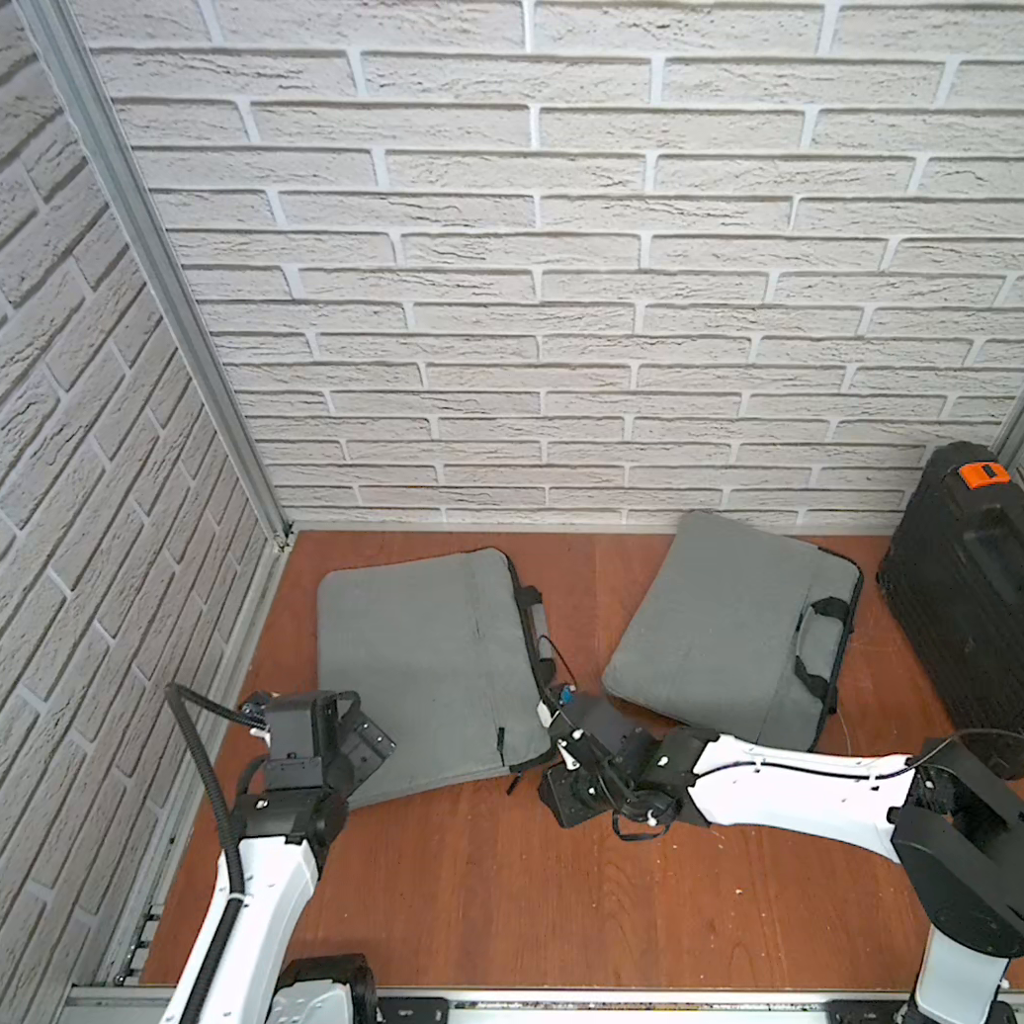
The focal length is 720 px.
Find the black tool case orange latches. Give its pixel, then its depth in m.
(1008, 637), 0.855 m
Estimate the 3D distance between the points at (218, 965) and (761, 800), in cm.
39.5
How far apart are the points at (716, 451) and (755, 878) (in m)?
0.647
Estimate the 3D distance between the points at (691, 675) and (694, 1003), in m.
0.405
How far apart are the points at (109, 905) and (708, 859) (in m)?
0.714
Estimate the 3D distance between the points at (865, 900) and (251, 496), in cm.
107.7
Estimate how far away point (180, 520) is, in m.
0.974
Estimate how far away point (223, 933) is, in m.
0.483
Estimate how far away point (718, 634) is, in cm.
104.2
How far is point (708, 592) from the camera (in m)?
1.102
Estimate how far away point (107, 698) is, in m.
0.826
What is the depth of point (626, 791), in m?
0.651
